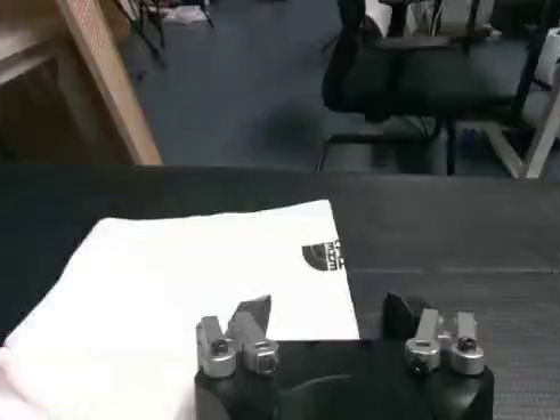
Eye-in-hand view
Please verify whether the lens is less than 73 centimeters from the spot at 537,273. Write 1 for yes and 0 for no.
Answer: 1
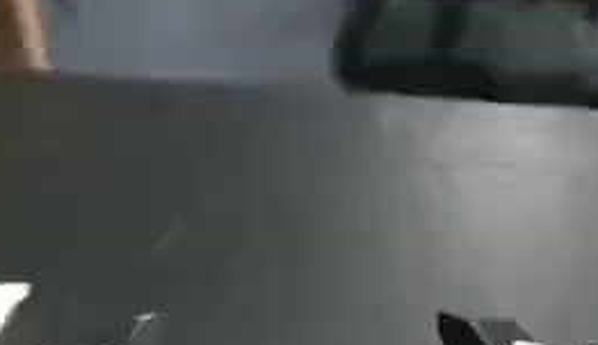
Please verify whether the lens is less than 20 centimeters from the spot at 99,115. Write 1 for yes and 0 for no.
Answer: 0
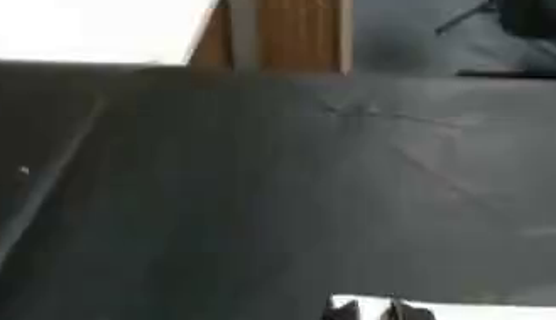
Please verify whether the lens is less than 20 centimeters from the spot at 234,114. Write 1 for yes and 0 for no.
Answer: 0
